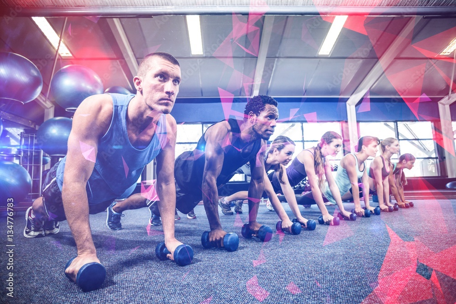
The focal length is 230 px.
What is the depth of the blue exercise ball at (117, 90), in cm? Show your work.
Edges: (104, 91), (131, 93)
True span across the view ≈ 27.3 cm
Span in the image = √((131 − 104)² + (93 − 91)²) = 27 px
Depth = focal length × true span / span in the image = 230 × 27.3 / 27 = 232.6 cm
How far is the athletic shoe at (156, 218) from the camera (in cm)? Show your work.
Edges: (151, 210), (151, 225)
True span across the view ≈ 13.1 cm
Span in the image = 225 − 210 = 15 px
Depth = focal length × true span / span in the image = 230 × 13.1 / 15 = 200.9 cm
